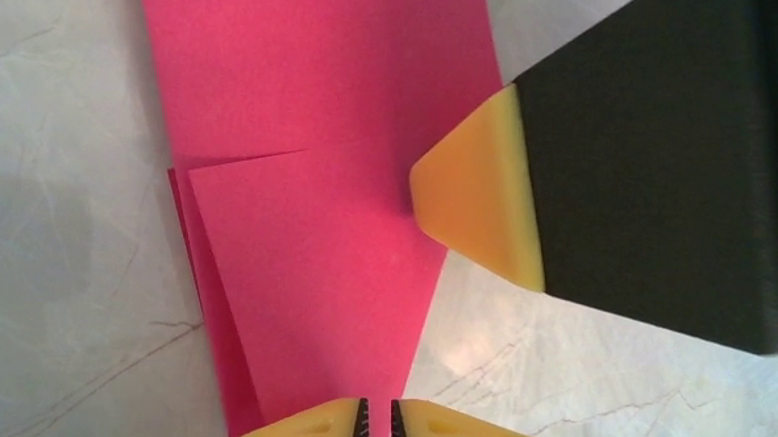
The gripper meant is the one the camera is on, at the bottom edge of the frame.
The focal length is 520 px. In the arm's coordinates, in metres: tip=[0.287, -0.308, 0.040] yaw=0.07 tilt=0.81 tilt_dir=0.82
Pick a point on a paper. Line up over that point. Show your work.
Paper: at (328, 33)
Where the gripper would land: (321, 402)
Gap right in the image: about 0.000 m
Gap up in the image: about 0.079 m
Image right, in the arm's axes = (cos(yaw), sin(yaw)) = (cos(0.07), sin(0.07)) = (0.998, 0.070)
Image up, in the arm's axes = (-sin(yaw), cos(yaw)) = (-0.070, 0.998)
Move = gap right * image right + gap up * image up = 0.000 * (0.998, 0.070) + 0.079 * (-0.070, 0.998) = (-0.006, 0.079) m
New position = tip + move = (0.287, -0.308) + (-0.006, 0.079) = (0.281, -0.229) m
Distance to move = sqrt((-0.006)^2 + 0.079^2) = 0.079 m
Lined up to begin with (within 0.02 m)? 0.079 >= 0.02, so no
